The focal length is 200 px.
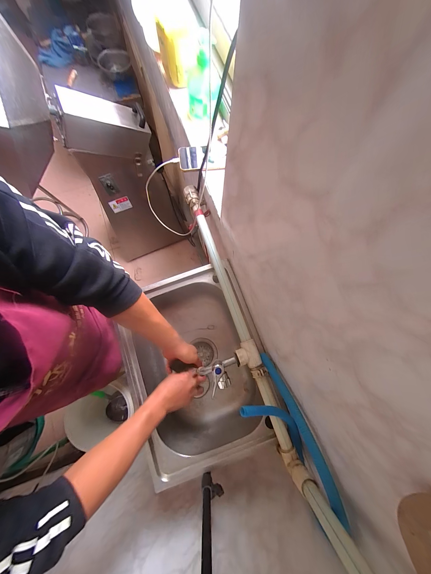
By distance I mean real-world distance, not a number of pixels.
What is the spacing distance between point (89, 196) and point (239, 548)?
2.009 meters

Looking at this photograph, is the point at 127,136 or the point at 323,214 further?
the point at 127,136

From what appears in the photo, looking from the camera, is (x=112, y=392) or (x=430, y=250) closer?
(x=430, y=250)

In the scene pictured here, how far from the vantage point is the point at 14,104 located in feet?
1.681

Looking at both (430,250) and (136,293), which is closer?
(430,250)

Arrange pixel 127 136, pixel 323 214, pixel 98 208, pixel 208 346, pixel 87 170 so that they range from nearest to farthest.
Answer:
pixel 323 214, pixel 208 346, pixel 127 136, pixel 87 170, pixel 98 208

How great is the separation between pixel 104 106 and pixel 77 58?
78.5 centimetres

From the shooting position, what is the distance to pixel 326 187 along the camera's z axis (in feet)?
0.493

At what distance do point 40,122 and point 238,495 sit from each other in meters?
1.181

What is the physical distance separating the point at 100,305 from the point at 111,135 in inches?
29.97

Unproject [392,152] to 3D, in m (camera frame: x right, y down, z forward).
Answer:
(0.089, -0.068, 0.102)

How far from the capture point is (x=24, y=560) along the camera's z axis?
225 millimetres

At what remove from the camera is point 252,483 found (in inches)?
22.32

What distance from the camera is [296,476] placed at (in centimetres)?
38.5

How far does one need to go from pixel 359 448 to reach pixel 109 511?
2.666ft

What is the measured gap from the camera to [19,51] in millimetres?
525

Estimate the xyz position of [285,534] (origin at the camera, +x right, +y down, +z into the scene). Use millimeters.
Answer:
(138, 488, 400)

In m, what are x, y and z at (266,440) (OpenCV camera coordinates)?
(0.118, 0.358, 0.472)

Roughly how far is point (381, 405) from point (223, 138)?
639 mm

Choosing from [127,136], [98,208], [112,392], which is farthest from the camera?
[98,208]

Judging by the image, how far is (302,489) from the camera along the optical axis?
1.164 feet

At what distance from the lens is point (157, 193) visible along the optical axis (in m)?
1.066

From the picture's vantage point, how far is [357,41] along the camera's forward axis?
0.100 m
